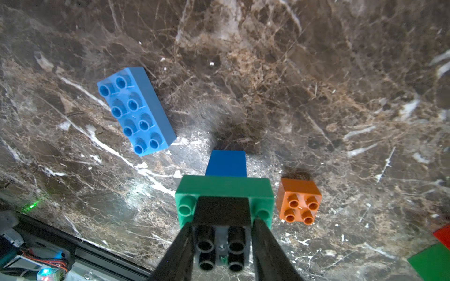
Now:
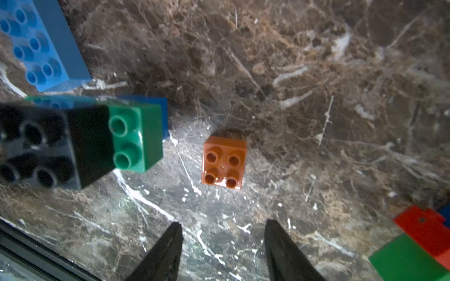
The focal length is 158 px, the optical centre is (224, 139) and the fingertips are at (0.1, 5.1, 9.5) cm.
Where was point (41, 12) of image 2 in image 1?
[145, 97]
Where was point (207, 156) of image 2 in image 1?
[291, 203]
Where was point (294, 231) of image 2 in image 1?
[346, 243]
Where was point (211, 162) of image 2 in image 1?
[293, 207]
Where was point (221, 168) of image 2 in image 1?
[298, 208]
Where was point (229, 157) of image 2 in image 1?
[309, 203]
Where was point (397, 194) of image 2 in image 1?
[439, 216]
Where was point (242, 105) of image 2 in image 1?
[313, 155]
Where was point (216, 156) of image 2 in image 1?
[298, 203]
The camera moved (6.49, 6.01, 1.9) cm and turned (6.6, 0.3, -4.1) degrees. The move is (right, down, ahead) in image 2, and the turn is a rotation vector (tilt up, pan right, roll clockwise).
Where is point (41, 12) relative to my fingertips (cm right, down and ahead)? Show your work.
Same point in image 1: (145, 97)
Lens distortion: small
Corrected for the turn = (145, 97) rotated by (-6.6, -0.3, 4.1) degrees = (148, 111)
Disparity in x = 148 - 41 = 107 px
Pixels from centre = 148 - 224 = -76 px
Depth = (focal length × move right - pixels from centre × move ahead) / disparity = (158 × 6.49 - (-76) × 1.9) / 107 = (1025.42 - (-144.4)) / 107 = 1169.82 / 107 = 10.9 cm
Right of the camera ≈ -12.8 cm
Down from the camera ≈ -8.3 cm
From the fingertips = (right, down, depth) - fingertips = (-12.8, -8.3, 10.9) - (0.1, 5.1, 9.5) = (-12.9, -13.4, 1.4) cm
Between the fingers? no
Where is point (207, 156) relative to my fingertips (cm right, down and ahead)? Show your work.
Same point in image 1: (291, 203)
Lens distortion: small
Corrected for the turn = (291, 203) rotated by (-6.6, -0.3, 4.1) degrees = (288, 230)
Disparity in x = 288 - 207 = 81 px
Pixels from centre = 288 - 224 = 64 px
Depth = (focal length × move right - pixels from centre × move ahead) / disparity = (158 × 6.49 - 64 × 1.9) / 81 = (1025.42 - 121.6) / 81 = 903.82 / 81 = 11.2 cm
Right of the camera = (x - centre x) × depth / focal length = (207 - 224) × 11.2 / 158 = -1.2 cm
Down from the camera = (y - centre y) × depth / focal length = (156 - 139) × 11.2 / 158 = 1.2 cm
From the fingertips = (right, down, depth) - fingertips = (-1.2, 1.2, 11.2) - (0.1, 5.1, 9.5) = (-1.3, -3.9, 1.7) cm
Between the fingers? no
